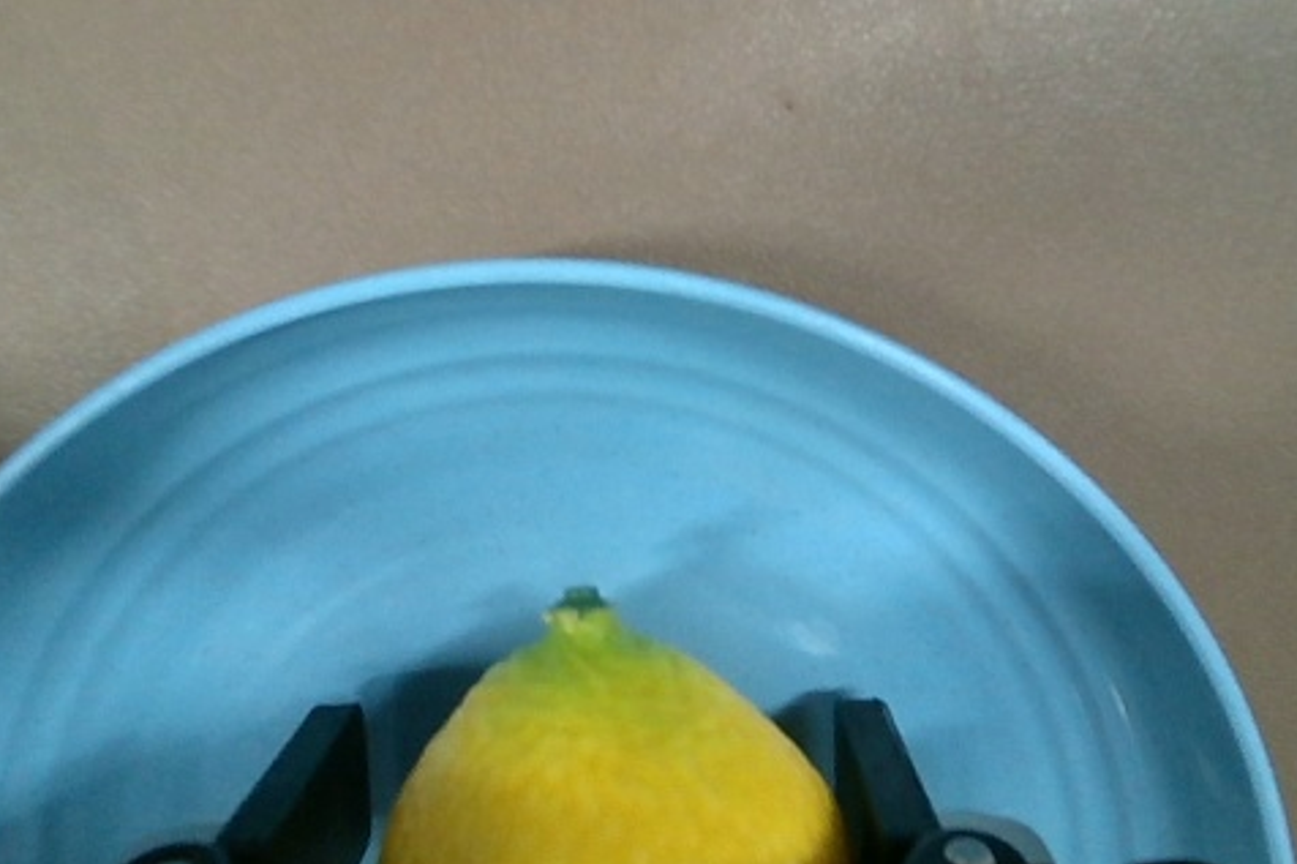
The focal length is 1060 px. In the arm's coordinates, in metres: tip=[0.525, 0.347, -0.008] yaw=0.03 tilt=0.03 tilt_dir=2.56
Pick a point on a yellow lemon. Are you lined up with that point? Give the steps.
Yellow lemon: at (611, 838)
Going straight down, the gripper lands at: (601, 734)
Gap right in the image ~ 0.005 m
Gap up in the image ~ 0.013 m (measured in the arm's xy plane; from this camera angle, the point appears below the landing spot)
Image right, in the arm's axes = (cos(yaw), sin(yaw)) = (cos(0.03), sin(0.03)) = (1.000, 0.030)
Image up, in the arm's axes = (-sin(yaw), cos(yaw)) = (-0.030, 1.000)
Move = gap right * image right + gap up * image up = 0.005 * (1.000, 0.030) + 0.013 * (-0.030, 1.000) = (0.005, 0.013) m
New position = tip + move = (0.525, 0.347) + (0.005, 0.013) = (0.530, 0.360) m
Distance to move = sqrt(0.005**2 + 0.013**2) = 0.014 m
Lined up (within 0.02 m)? 0.014 < 0.02, so yes
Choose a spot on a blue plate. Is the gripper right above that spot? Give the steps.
Blue plate: at (611, 429)
Going straight down, the gripper lands at: (601, 734)
Gap right in the image ~ 0.004 m
Gap up in the image ~ 0.051 m
Image right, in the arm's axes = (cos(yaw), sin(yaw)) = (cos(0.03), sin(0.03)) = (1.000, 0.030)
Image up, in the arm's axes = (-sin(yaw), cos(yaw)) = (-0.030, 1.000)
Move = gap right * image right + gap up * image up = 0.004 * (1.000, 0.030) + 0.051 * (-0.030, 1.000) = (0.002, 0.051) m
New position = tip + move = (0.525, 0.347) + (0.002, 0.051) = (0.527, 0.398) m
Distance to move = sqrt(0.002**2 + 0.051**2) = 0.051 m
Lined up (within 0.02 m)? 0.051 >= 0.02, so no
